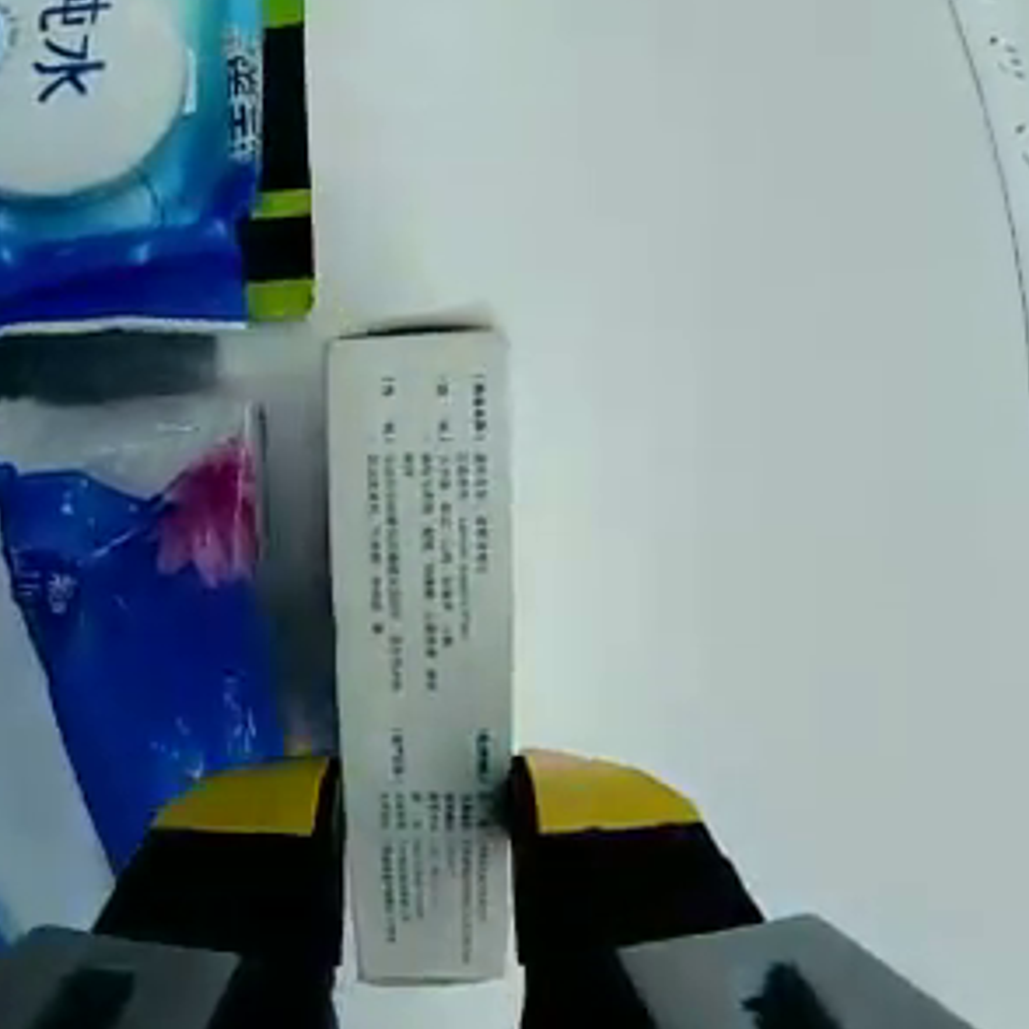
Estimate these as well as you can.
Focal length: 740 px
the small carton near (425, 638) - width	27 mm
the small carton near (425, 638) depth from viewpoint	108 mm
